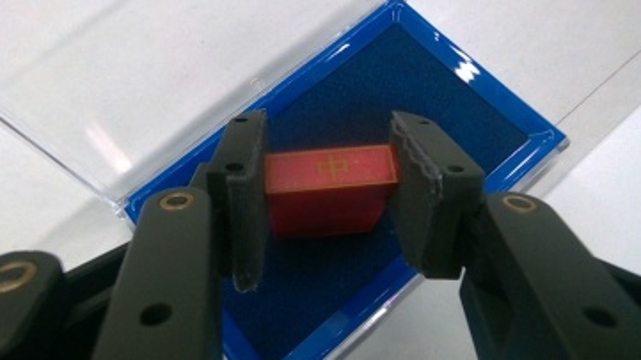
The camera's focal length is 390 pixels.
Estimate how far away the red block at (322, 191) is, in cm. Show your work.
Actual size ≈ 3.1 cm
Edge pixels: (267, 197), (396, 185)
Apparent size = √((396 − 267)² + (197 − 185)²) = 130 px
Distance from the camera = focal length × actual size ÷ apparent size = 390 × 3.1 ÷ 130 = 9.3 cm
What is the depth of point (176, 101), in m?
0.164
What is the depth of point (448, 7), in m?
0.169
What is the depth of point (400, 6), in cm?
15.0
